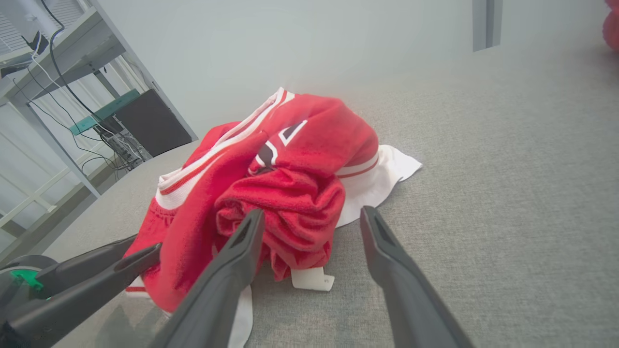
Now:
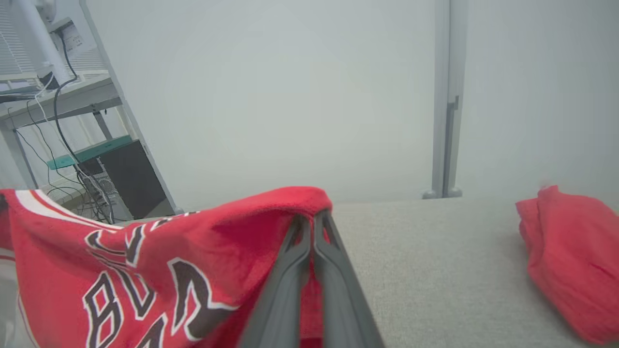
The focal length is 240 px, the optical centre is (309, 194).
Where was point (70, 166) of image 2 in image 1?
[92, 128]
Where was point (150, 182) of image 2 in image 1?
[170, 134]
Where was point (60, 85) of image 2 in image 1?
[50, 40]
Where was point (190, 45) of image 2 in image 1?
out of view
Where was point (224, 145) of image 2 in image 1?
[232, 59]
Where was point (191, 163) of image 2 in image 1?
[204, 90]
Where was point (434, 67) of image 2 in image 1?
out of view
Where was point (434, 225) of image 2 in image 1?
[495, 61]
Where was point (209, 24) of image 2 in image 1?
out of view
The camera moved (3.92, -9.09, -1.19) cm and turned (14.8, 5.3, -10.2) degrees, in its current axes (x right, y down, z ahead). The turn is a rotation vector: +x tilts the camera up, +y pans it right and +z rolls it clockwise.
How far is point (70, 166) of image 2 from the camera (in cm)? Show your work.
In image 1: (92, 128)
Lens distortion: too large to triangulate
Depth: about 113.6 cm
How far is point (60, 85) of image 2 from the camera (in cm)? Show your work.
In image 1: (50, 40)
Lens distortion: too large to triangulate
Depth: about 86.9 cm
